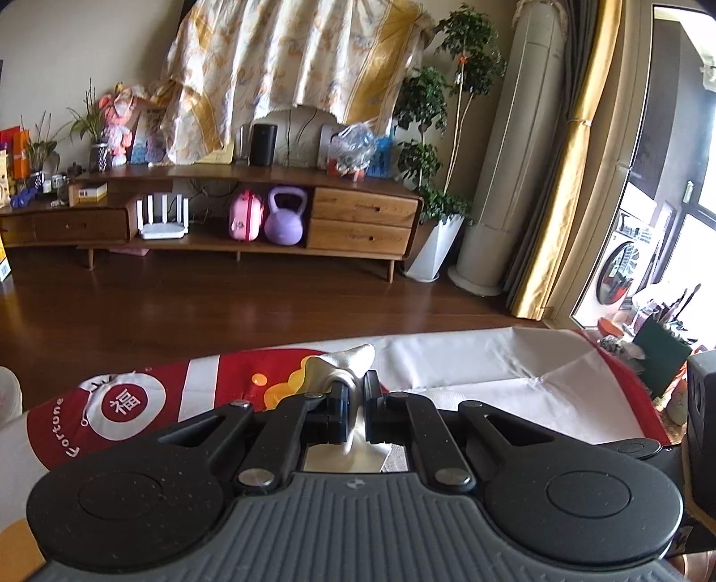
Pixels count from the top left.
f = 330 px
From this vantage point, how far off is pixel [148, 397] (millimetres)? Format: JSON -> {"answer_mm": 314}
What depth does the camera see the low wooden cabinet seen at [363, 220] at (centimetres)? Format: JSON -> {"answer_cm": 148.0}
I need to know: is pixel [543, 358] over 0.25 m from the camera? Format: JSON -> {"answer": true}
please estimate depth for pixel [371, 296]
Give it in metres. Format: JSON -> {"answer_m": 1.583}
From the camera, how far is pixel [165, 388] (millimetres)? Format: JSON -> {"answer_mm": 332}
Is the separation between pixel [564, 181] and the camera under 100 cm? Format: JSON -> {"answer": false}
